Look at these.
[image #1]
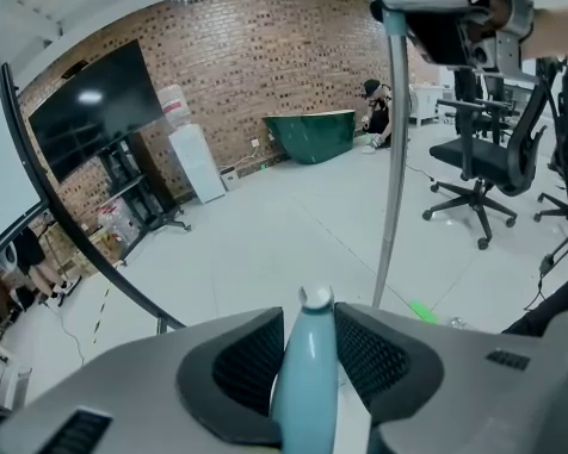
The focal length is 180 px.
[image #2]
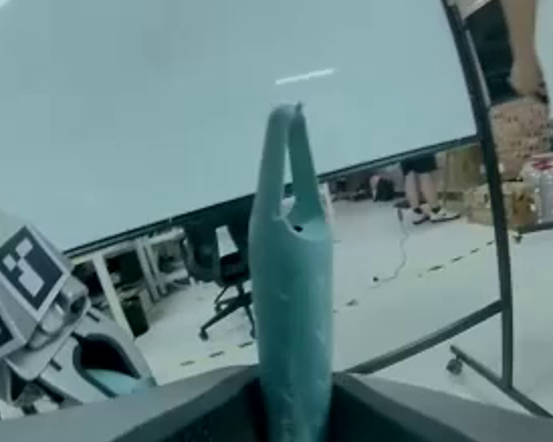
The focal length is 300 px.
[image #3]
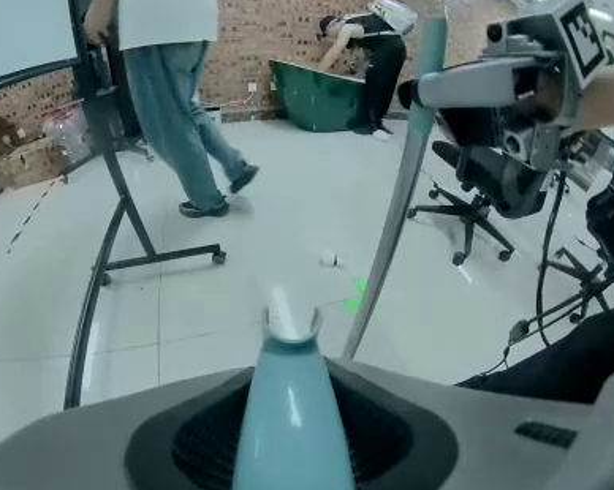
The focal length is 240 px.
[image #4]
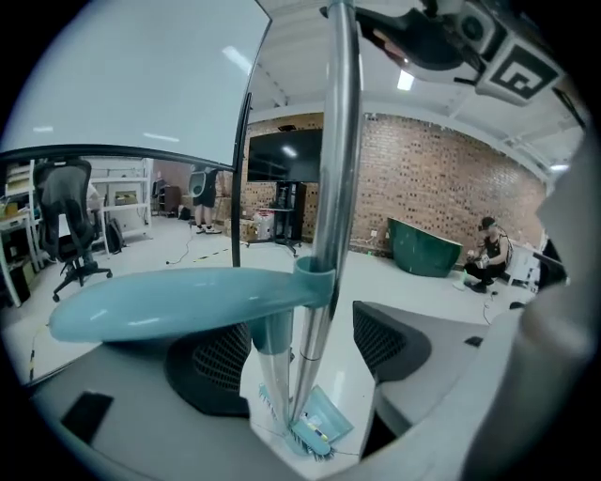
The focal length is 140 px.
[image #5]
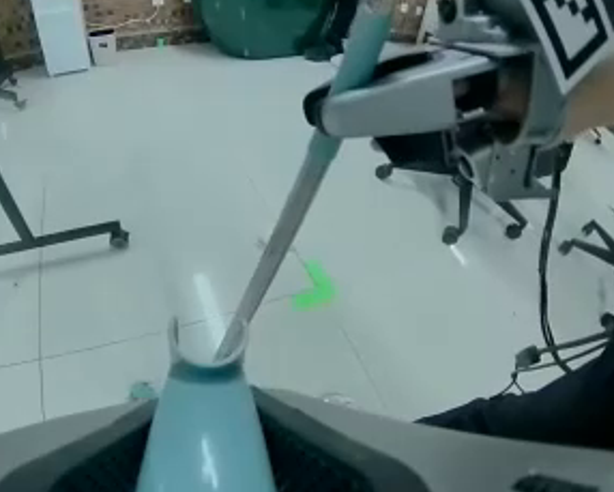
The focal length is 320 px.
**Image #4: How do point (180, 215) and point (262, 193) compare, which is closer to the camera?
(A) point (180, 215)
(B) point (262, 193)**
B

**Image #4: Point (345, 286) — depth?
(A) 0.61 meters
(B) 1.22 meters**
B

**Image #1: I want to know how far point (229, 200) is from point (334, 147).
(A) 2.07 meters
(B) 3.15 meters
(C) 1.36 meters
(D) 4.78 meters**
C

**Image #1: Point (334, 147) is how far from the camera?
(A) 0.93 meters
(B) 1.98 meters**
B

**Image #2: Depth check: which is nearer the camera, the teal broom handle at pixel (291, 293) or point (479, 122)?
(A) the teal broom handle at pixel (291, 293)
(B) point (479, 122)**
A

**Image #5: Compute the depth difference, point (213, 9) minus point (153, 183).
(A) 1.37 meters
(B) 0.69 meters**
B

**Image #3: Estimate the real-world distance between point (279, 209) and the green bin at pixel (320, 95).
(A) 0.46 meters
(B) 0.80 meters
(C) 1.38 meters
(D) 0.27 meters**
C

